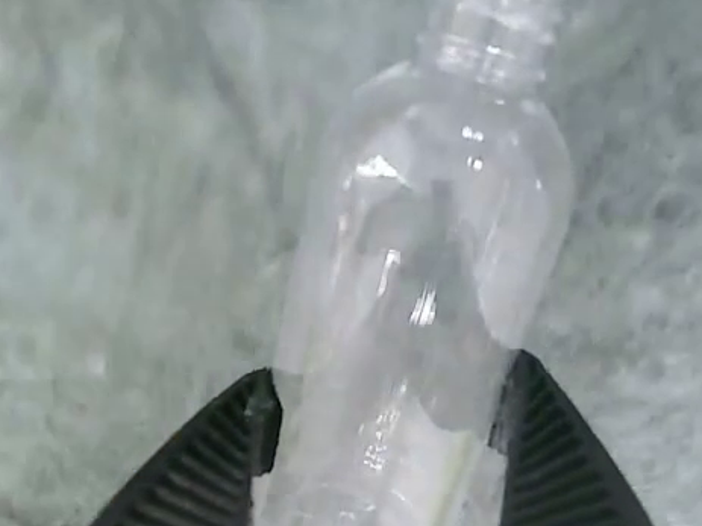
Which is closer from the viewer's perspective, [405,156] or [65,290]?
[405,156]

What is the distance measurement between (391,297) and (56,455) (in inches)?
4.60

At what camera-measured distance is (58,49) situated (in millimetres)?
148

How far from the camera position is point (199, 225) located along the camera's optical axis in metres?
0.16

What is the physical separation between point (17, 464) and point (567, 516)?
163mm

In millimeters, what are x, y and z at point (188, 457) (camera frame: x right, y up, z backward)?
(-23, -28, -101)

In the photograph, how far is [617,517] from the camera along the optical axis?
85 mm

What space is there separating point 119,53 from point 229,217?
0.04 m

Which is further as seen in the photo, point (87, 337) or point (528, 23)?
point (87, 337)

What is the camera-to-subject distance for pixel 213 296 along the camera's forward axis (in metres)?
0.17

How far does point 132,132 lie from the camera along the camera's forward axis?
153mm

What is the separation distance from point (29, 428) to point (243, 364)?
63mm

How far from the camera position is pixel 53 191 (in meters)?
0.16

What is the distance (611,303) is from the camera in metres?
0.16

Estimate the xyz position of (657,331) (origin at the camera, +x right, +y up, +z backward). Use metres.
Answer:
(0.073, -0.016, -0.158)

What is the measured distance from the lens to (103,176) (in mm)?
158

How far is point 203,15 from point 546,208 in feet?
0.26

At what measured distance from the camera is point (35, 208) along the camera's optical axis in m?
0.16

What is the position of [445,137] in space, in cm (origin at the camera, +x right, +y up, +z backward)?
(1.8, 2.4, -12.9)

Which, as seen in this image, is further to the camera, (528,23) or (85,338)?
(85,338)

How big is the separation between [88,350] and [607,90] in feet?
0.45
